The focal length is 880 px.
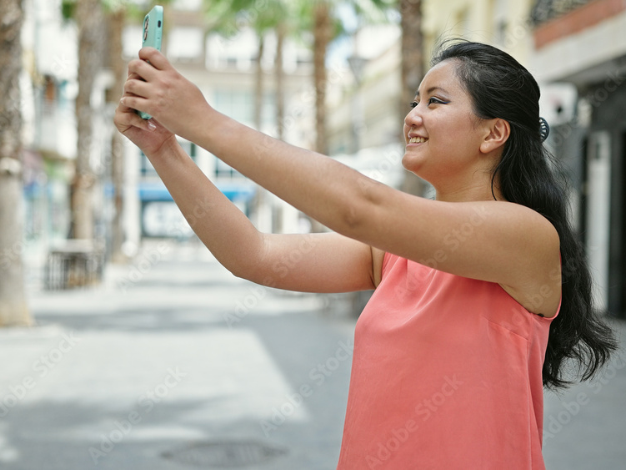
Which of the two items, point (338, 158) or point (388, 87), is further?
point (388, 87)

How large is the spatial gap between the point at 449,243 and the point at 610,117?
14.1m

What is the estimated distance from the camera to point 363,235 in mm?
1382

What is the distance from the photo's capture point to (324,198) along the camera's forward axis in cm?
135

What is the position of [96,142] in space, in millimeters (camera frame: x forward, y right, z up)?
(21433, -5235, 2238)

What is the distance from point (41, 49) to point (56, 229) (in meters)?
9.86

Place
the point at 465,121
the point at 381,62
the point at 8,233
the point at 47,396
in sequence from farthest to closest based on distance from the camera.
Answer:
the point at 381,62, the point at 8,233, the point at 47,396, the point at 465,121

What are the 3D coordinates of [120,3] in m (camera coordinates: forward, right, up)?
(24.09, -5.23, 6.28)

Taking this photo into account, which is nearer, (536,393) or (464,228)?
(464,228)

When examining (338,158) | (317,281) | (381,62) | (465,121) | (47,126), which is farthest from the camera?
(381,62)

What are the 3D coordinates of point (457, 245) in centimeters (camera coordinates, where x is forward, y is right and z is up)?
(148, 24, -2)

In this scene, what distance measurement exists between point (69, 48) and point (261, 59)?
814 cm

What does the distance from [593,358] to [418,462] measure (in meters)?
0.68

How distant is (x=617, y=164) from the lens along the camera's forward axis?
1453 centimetres

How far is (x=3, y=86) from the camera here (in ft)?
38.0

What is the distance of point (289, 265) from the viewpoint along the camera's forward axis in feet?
6.52

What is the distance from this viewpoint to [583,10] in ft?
44.3

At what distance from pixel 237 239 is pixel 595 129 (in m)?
14.2

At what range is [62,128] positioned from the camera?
112 feet

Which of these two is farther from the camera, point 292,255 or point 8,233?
point 8,233

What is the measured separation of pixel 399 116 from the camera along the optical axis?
48.2ft

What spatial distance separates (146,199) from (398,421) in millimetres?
60102

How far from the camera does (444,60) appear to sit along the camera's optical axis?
1.81m
